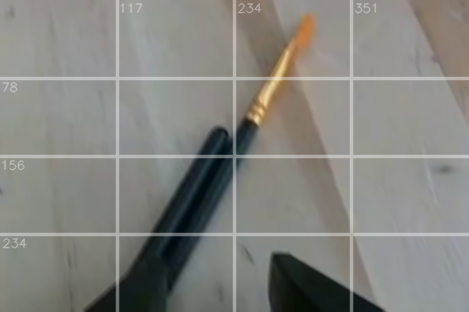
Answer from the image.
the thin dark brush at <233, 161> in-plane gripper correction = Right: 0.003 meters, up: 0.021 meters
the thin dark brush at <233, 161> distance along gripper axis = 0.026 meters
